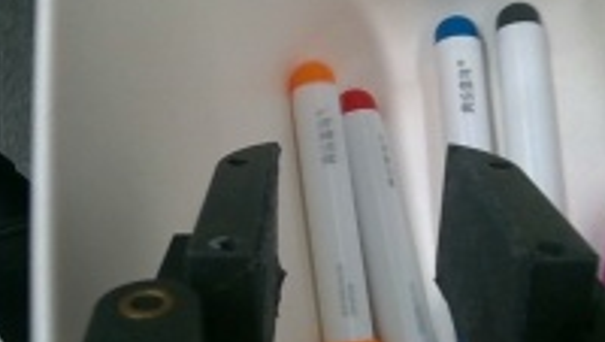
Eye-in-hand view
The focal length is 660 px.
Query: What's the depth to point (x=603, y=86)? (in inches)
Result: ~8.1 inches
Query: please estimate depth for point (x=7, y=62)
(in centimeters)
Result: ~110.4 centimeters
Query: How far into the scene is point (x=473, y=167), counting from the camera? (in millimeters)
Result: ~91 millimeters
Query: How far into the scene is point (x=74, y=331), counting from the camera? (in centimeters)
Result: ~7.0 centimeters
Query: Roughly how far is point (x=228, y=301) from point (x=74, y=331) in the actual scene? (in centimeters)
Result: ~1.7 centimeters
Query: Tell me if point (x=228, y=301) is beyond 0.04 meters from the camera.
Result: yes
